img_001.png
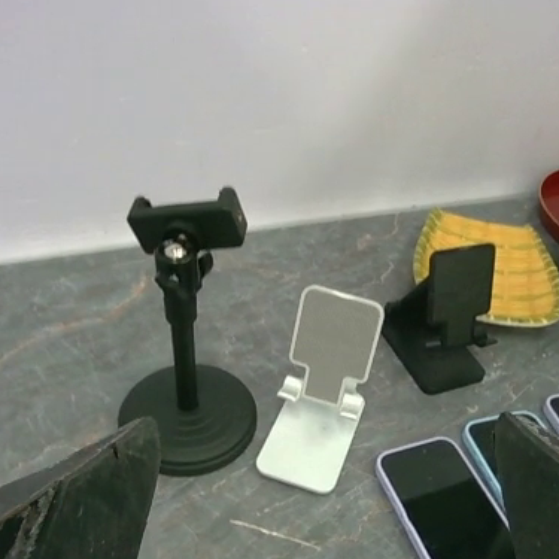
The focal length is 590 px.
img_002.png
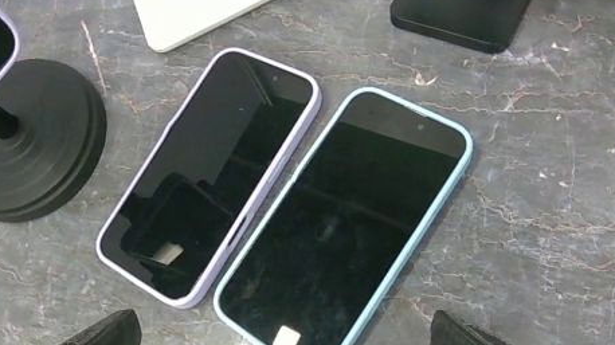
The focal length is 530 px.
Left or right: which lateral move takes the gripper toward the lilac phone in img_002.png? left
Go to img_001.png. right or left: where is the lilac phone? right
